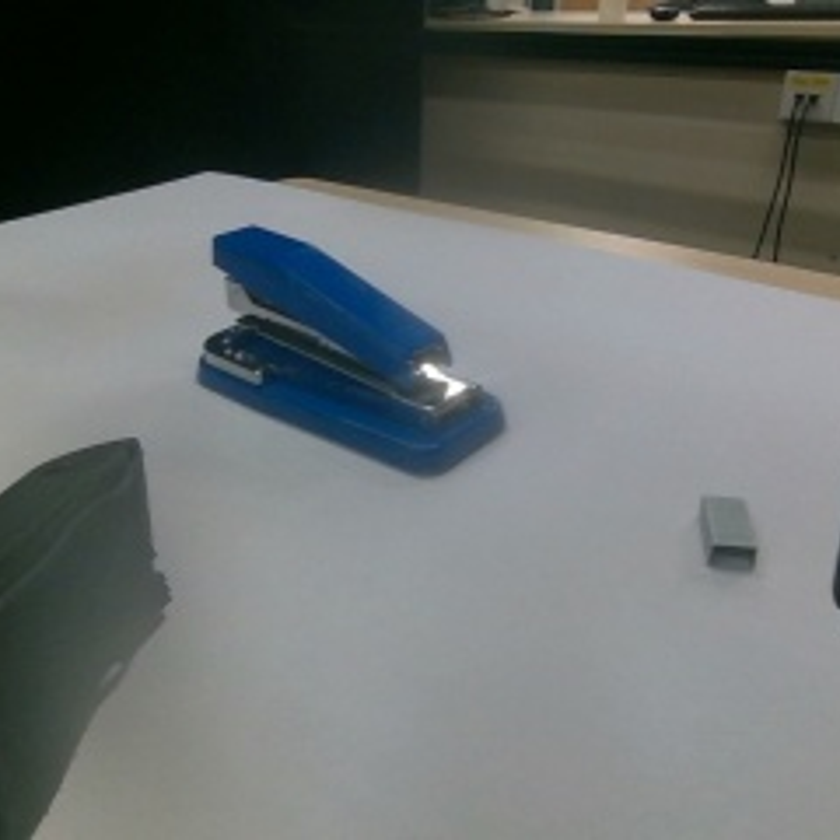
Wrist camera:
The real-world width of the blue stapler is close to 56 mm.
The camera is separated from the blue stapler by 294 mm.
